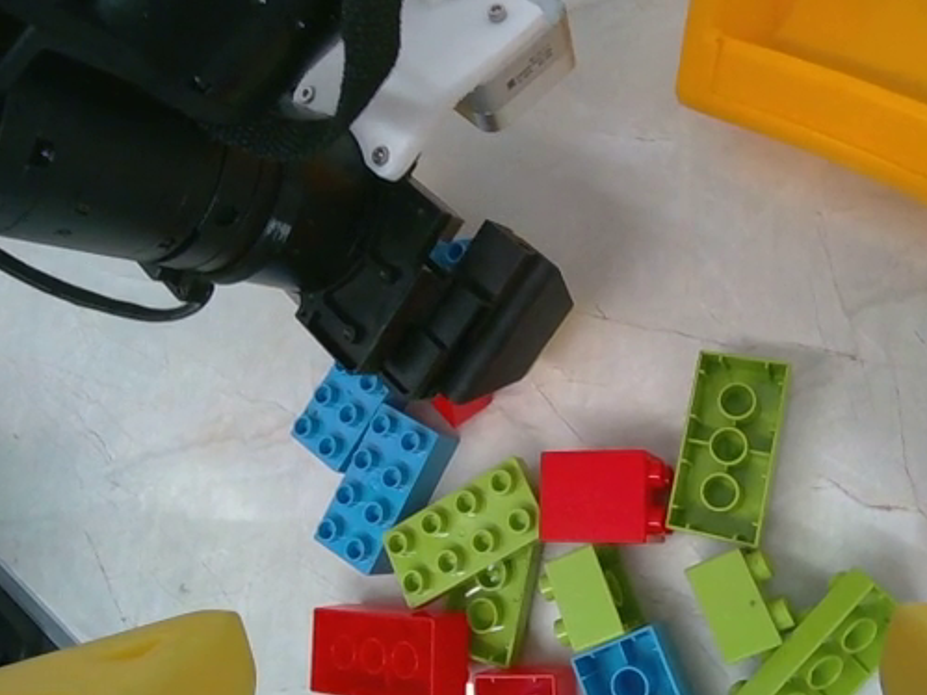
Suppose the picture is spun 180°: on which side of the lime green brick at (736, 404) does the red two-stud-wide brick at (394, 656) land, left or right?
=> Right.
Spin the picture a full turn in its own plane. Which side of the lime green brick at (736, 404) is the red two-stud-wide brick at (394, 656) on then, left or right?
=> Left.
